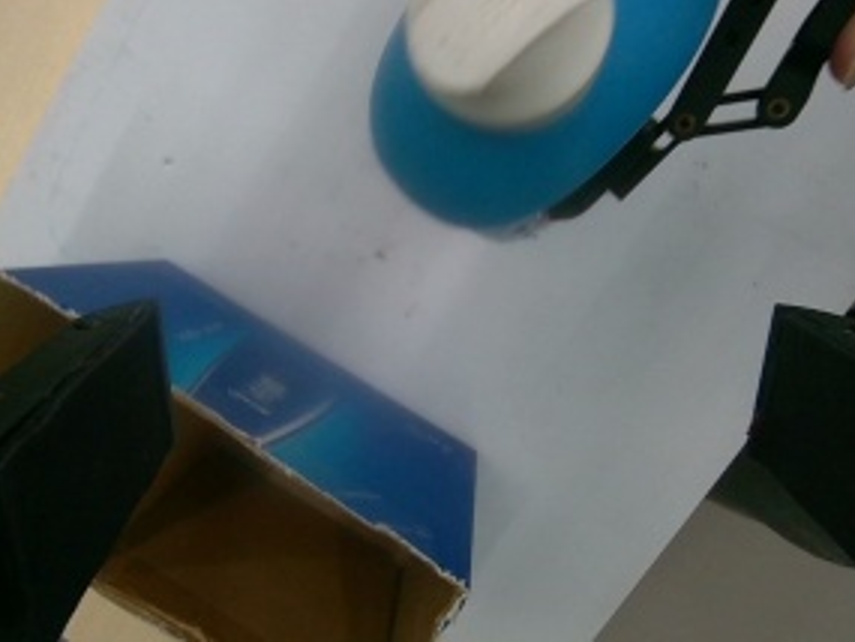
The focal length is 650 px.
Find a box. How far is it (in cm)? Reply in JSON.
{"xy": [298, 538], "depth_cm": 40.5}
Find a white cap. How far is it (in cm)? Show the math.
Location: (511, 16)
Endpoints: (409, 25), (610, 25)
Span in the image = 610 − 409 = 201 px
Real span ≈ 3.1 cm
Depth = focal length × real span ÷ span in the image = 650 × 3.1 ÷ 201 = 10.0 cm
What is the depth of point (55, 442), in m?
0.07
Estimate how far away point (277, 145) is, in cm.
42.4
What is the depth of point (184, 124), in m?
0.43
